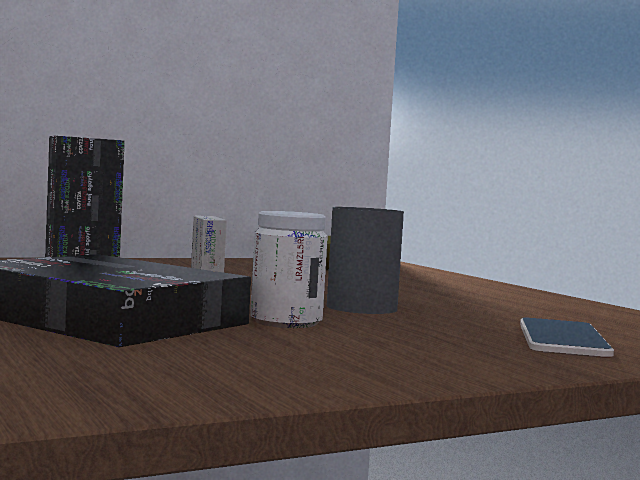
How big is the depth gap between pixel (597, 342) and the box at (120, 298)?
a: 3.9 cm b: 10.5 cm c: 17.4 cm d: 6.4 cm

b: 10.5 cm

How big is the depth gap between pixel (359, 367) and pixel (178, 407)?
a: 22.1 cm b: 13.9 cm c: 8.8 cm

b: 13.9 cm

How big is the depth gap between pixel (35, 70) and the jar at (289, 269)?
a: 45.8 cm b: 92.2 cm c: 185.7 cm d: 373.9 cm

a: 45.8 cm

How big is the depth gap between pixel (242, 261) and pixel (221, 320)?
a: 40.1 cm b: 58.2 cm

b: 58.2 cm

